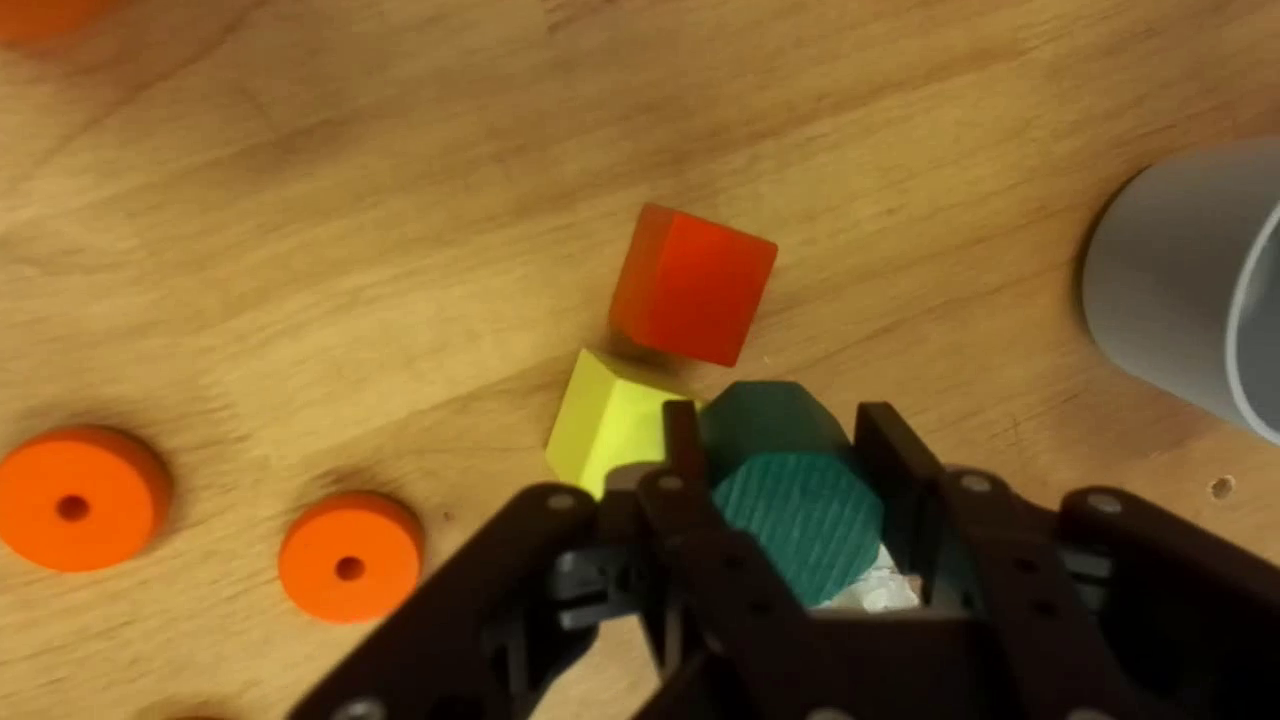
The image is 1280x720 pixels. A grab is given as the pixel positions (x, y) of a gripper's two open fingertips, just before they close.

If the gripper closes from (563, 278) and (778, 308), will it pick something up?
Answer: Yes

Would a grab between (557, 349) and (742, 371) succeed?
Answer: No

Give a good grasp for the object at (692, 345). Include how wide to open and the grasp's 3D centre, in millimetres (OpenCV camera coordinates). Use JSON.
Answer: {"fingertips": [[583, 249], [767, 299]], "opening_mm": 54, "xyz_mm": [10, -24, 198]}

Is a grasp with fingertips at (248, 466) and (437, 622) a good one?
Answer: Yes

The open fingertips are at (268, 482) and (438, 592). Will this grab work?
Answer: Yes

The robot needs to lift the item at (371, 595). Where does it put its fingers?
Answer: [[242, 527], [456, 566]]

